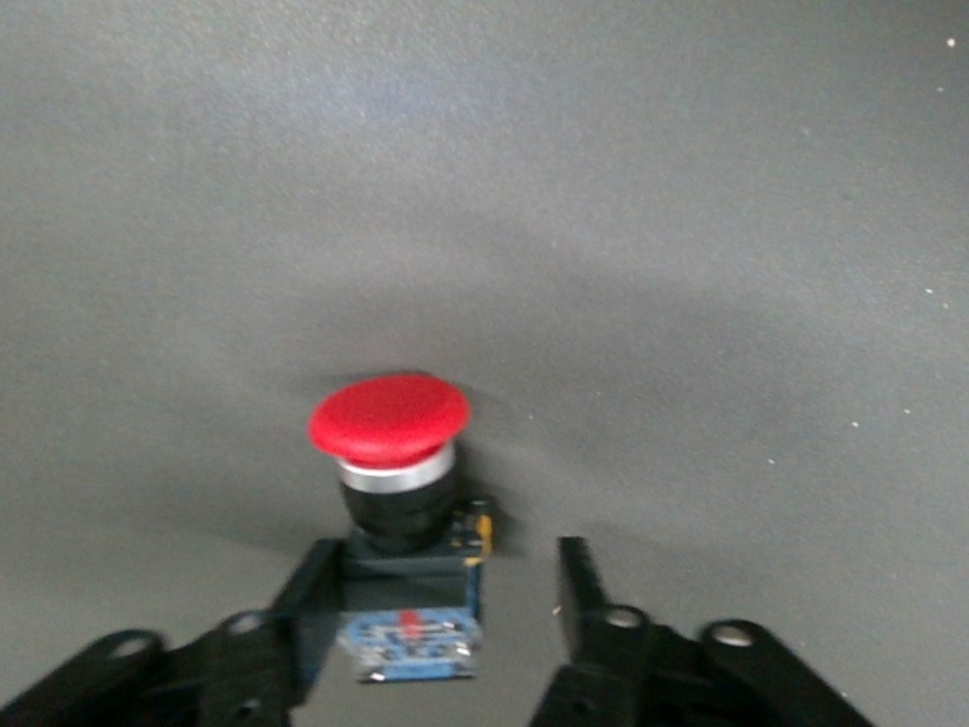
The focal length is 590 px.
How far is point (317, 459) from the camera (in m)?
0.167
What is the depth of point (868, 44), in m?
0.134
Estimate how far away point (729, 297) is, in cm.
15.2
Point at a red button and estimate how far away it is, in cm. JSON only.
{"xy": [385, 423], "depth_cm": 13.5}
